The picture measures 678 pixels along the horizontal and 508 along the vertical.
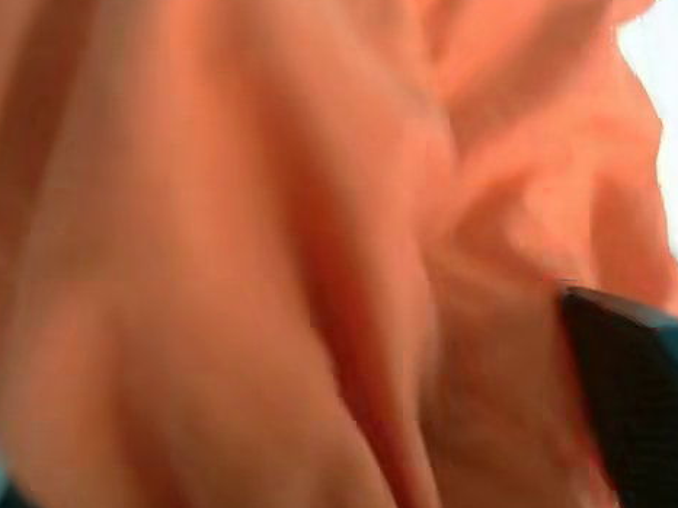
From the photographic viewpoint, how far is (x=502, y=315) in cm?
9.5

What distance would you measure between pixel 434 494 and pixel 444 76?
73mm

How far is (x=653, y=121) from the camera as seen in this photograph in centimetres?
13.2

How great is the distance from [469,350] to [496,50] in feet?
0.20

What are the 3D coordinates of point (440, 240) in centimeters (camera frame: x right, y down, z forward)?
(1.7, -0.2, 9.5)

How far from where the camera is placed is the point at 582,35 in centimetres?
12.1

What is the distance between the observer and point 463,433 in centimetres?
8.8

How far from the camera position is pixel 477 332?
93 mm

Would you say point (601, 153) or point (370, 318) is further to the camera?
point (601, 153)

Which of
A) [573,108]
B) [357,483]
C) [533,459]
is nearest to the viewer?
[357,483]

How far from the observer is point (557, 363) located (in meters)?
0.09

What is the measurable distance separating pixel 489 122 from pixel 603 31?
0.04 meters

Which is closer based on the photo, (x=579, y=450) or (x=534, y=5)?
(x=579, y=450)

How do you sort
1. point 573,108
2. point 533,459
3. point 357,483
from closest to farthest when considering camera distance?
point 357,483
point 533,459
point 573,108

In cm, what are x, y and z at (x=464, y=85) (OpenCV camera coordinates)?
(2.4, -3.2, 11.0)

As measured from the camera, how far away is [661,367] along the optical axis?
71mm

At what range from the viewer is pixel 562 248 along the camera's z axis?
4.15 inches

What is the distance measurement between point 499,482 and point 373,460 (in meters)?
0.03

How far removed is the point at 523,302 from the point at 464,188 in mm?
22

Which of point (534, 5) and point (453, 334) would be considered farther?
point (534, 5)

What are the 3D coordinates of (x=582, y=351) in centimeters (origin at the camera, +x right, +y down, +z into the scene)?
(3.9, 1.5, 9.0)

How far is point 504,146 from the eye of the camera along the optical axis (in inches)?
4.15
